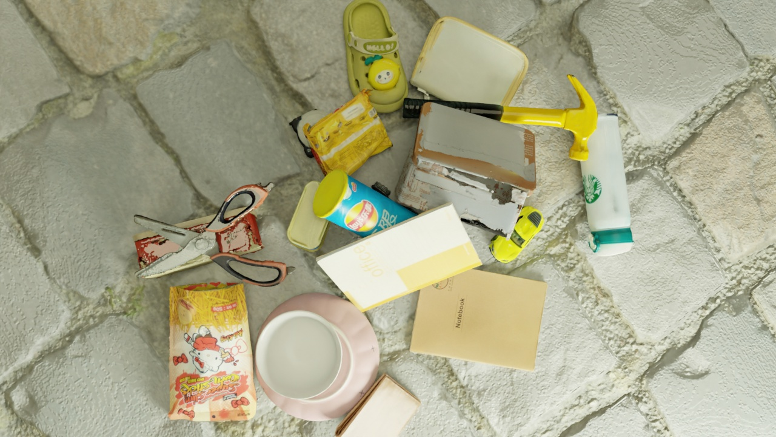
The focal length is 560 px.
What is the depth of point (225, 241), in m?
0.77
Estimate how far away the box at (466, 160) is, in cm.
81.7
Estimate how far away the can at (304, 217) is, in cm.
83.5
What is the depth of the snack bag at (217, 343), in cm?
82.3
